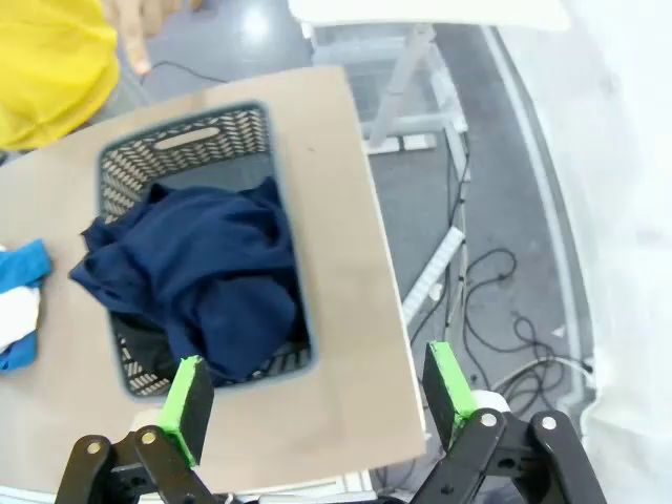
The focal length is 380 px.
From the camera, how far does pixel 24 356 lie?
0.44m

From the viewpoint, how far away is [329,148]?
20.76 inches

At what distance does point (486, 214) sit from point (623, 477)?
1.21 meters

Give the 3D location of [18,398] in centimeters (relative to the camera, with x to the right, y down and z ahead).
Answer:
(-53.9, 23.1, 45.7)

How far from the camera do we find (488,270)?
141.6cm

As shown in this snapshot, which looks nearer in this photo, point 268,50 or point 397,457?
point 397,457

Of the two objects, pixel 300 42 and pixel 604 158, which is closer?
pixel 604 158

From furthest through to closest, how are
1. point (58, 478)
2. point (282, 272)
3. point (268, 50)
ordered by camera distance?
point (268, 50), point (58, 478), point (282, 272)

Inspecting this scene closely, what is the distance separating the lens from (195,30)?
1511mm

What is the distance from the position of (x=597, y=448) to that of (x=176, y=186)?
1.67m

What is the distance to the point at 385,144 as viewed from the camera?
1.45 m

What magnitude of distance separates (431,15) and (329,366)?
2.023 ft

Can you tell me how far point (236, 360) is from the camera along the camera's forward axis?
1.100 ft

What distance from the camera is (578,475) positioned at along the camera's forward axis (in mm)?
67

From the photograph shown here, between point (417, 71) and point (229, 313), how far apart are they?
1574 millimetres

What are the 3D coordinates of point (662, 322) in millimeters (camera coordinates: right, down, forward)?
(1081, 200, 919)

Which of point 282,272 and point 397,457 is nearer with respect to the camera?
point 282,272

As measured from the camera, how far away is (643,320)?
1.02m

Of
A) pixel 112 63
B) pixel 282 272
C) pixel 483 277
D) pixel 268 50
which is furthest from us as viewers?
pixel 268 50

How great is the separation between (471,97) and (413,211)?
62.1cm

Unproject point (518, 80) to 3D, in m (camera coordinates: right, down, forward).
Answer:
(0.844, -0.841, 1.489)

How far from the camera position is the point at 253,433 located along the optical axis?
1.562ft

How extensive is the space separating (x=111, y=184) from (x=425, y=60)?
1.48m
